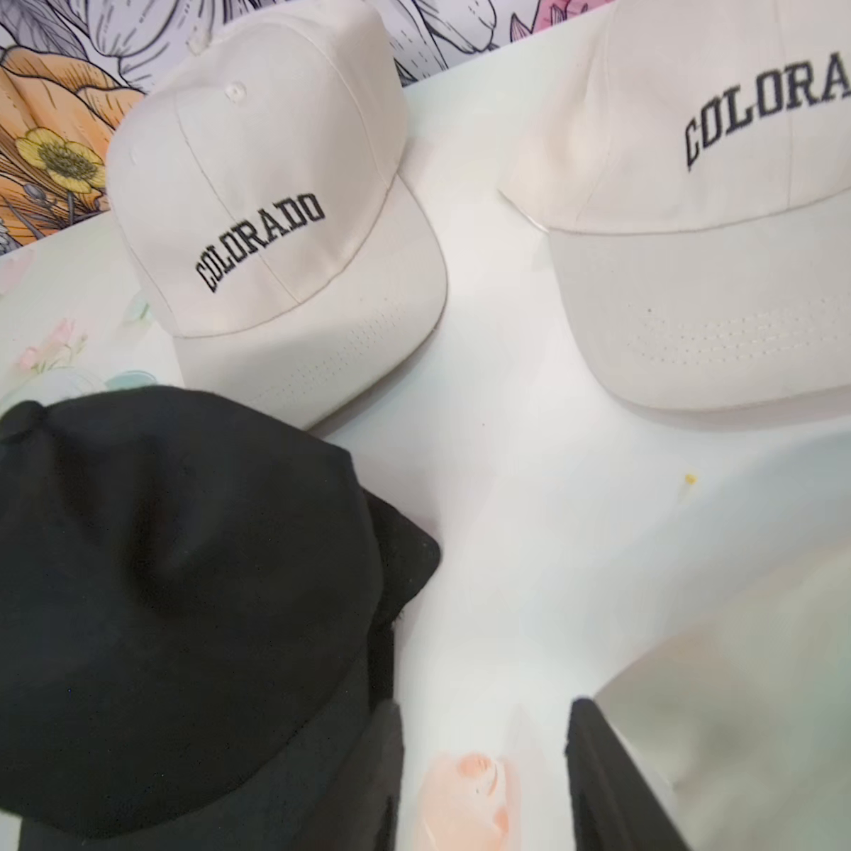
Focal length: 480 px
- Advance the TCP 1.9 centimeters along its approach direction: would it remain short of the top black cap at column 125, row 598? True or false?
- True
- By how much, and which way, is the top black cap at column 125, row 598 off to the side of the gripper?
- Left: 0.100 meters
